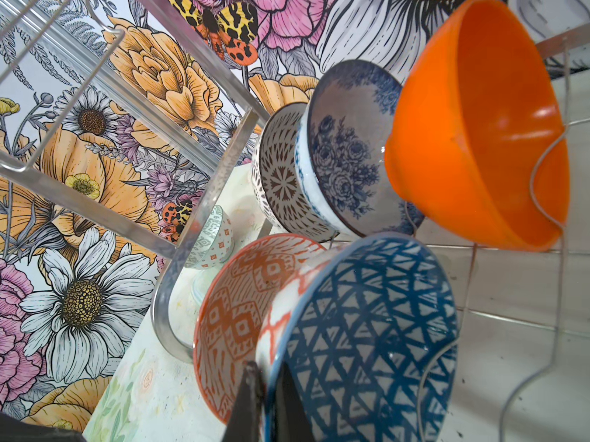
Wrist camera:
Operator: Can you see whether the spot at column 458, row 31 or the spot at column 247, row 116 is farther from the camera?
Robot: The spot at column 247, row 116
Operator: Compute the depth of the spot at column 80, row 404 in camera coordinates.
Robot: 20.6 inches
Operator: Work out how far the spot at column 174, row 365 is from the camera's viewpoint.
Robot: 15.1 inches
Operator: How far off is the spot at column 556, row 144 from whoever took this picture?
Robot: 6.2 inches
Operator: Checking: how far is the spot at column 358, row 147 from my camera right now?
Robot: 8.2 inches
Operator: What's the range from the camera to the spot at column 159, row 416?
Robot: 13.6 inches
